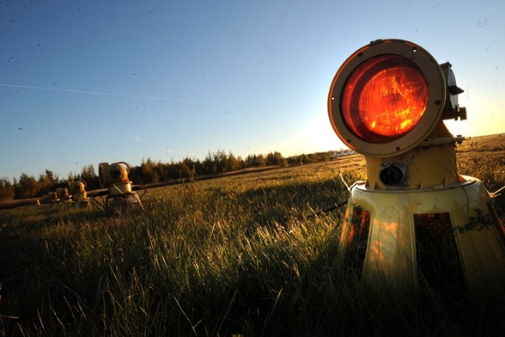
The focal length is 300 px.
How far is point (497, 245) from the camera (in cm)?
62.7
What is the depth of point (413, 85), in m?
0.63
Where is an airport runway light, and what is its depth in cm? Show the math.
Position in the image: (410, 176)
Edge pixels: (372, 42), (441, 284)
Size in the image = sqrt((441 - 372)**2 + (284 - 42)**2) = 252 px
Physical size ~ 54.0 cm
Depth = focal length * physical size / size in the image = 300 * 54.0 / 252 = 64.3 cm
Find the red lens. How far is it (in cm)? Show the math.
Position in the image: (384, 98)
Edge pixels: (354, 133), (414, 63)
Size in the image = sqrt((414 - 354)**2 + (133 - 63)**2) = 92 px
Physical size ~ 20.0 cm
Depth = focal length * physical size / size in the image = 300 * 20.0 / 92 = 65.2 cm
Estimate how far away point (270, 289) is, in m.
0.78
